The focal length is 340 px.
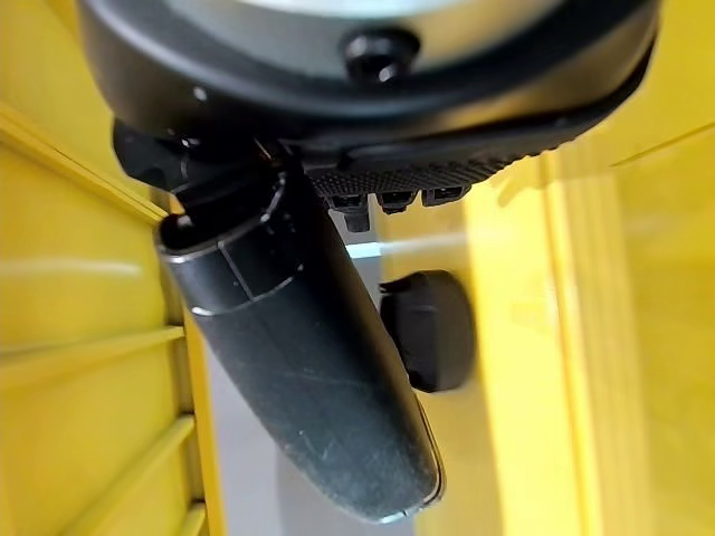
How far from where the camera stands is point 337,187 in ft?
0.267

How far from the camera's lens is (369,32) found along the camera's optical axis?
44 mm

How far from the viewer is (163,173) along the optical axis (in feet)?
0.196

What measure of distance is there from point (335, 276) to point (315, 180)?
25 mm

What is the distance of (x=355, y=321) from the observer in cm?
6.5

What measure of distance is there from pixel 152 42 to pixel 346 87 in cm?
2.6

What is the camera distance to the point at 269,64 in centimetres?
4.6

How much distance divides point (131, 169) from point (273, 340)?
0.042 metres

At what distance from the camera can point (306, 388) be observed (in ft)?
0.203

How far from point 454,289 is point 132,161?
0.317 metres

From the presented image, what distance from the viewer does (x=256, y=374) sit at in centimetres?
6.1

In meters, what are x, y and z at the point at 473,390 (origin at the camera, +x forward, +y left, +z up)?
(0.359, -0.123, -0.120)

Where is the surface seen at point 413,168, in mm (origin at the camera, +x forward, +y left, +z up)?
(74, -12, 24)

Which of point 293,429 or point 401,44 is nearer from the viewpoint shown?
point 401,44

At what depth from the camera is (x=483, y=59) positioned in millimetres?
48

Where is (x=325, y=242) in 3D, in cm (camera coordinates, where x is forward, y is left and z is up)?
(6.1, 0.6, 0.6)

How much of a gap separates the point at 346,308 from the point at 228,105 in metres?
0.038

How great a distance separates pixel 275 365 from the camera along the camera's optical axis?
6.0 centimetres

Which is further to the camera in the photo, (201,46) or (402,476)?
(402,476)

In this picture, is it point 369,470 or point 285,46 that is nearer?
point 285,46
